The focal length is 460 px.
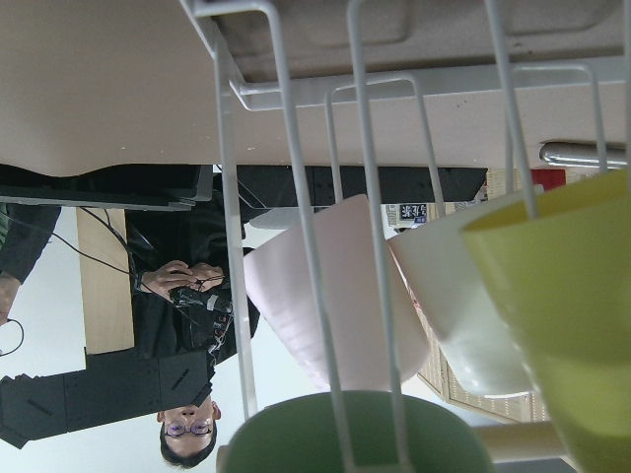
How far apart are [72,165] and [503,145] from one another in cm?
41.6

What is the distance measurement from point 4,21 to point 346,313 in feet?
0.554

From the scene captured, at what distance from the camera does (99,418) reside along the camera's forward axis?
94.5 cm

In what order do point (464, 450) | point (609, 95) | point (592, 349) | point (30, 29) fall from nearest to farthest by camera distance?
1. point (592, 349)
2. point (464, 450)
3. point (30, 29)
4. point (609, 95)

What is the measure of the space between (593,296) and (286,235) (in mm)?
118

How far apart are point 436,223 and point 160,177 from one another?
375 millimetres

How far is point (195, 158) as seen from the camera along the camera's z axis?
1.424 feet

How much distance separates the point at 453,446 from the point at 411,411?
15 mm

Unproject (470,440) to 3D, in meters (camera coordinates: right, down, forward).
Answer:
(0.044, 0.057, 0.129)

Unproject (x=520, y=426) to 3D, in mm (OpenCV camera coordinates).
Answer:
(79, 73, 178)

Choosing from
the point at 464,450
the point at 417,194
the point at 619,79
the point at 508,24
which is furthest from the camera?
the point at 417,194

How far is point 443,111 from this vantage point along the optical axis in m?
0.334

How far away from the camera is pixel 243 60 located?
0.696ft

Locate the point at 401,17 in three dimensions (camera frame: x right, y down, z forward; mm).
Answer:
(34, -88, 182)

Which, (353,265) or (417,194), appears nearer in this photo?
(353,265)

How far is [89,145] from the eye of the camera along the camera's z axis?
347 millimetres

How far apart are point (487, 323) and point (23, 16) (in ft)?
0.691

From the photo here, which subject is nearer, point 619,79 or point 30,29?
point 30,29

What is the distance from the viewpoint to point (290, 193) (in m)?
0.523

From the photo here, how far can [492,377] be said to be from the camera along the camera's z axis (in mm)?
198

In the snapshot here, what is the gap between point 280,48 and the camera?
133 millimetres

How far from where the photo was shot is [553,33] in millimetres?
207

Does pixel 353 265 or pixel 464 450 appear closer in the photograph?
pixel 464 450
